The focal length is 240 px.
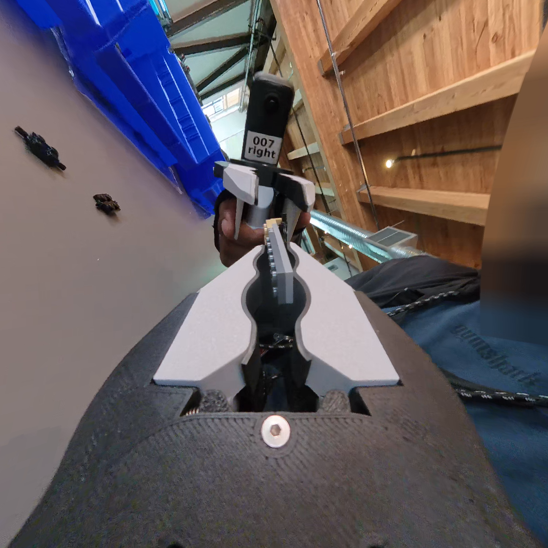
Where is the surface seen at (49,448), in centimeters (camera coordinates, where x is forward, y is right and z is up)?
(8.8, -8.0, -6.2)

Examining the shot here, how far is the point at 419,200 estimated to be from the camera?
3398 millimetres

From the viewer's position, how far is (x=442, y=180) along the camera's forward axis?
3.262 metres

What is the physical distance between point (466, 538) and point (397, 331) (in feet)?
0.153

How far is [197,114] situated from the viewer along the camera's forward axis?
17.92 inches

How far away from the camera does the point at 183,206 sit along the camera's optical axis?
16.81 inches

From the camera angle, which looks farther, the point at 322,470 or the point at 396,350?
the point at 396,350

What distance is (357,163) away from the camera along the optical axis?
485.5 centimetres

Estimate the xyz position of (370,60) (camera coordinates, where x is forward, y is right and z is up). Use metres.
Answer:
(3.440, 1.414, 3.131)

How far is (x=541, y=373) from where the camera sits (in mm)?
195

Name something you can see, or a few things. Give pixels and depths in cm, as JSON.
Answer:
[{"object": "long grey studded plate", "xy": [282, 271], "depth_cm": 10.6}, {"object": "grey table", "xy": [108, 294], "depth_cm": 15.1}, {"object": "small tan brick", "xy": [273, 221], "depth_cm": 15.4}]

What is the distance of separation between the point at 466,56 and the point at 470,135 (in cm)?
74.1

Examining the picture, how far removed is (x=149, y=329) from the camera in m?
0.173

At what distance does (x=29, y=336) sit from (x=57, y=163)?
12.1cm

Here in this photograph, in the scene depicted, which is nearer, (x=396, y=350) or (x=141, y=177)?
(x=396, y=350)

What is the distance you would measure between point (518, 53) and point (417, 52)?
116.2cm

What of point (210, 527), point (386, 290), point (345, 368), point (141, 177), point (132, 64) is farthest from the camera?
point (132, 64)

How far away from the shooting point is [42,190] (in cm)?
13.9
